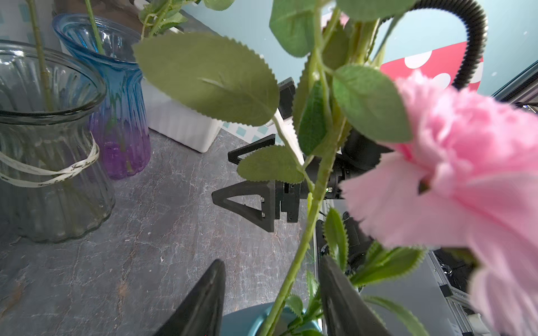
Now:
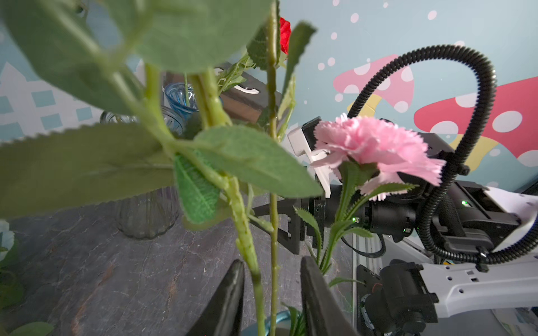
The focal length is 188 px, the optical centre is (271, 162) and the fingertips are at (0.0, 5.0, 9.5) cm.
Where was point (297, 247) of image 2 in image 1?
[272, 225]
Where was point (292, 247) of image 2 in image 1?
[267, 225]
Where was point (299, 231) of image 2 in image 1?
[274, 210]
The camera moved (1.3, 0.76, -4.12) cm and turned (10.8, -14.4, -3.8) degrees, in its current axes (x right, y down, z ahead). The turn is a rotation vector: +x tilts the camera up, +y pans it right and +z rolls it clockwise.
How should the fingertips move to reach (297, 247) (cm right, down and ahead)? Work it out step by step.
In image 1: (272, 225)
Lens distortion: small
With the camera's turn undone = (272, 225) rotated by (-10.8, 14.4, 3.8) degrees = (317, 272)
Parallax in y = 272 - 247 = 25 px
Pixels from centre = 272 - 162 = 110 px
Depth = (focal length · move down - pixels from centre · move ahead) / parallax = (188 · 0.76 - 110 · (-4.12)) / 25 = (142.88 - (-453.2)) / 25 = 596.08 / 25 = 23.8 cm
Right of the camera ≈ 3.3 cm
Down from the camera ≈ 10.1 cm
From the fingertips = (right, down, depth) - fingertips = (3.3, 10.1, 23.8) - (0.0, 5.0, 9.5) = (3.3, 5.1, 14.3) cm
Between the fingers? no
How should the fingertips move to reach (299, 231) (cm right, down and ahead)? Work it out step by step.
In image 1: (274, 210)
Lens distortion: small, but non-square pixels can throw off triangulation
Depth ≈ 22.4 cm
Right of the camera ≈ 3.4 cm
Down from the camera ≈ 7.6 cm
From the fingertips = (right, down, depth) - fingertips = (3.4, 7.6, 22.4) - (0.0, 5.0, 9.5) = (3.4, 2.6, 12.9) cm
Between the fingers? no
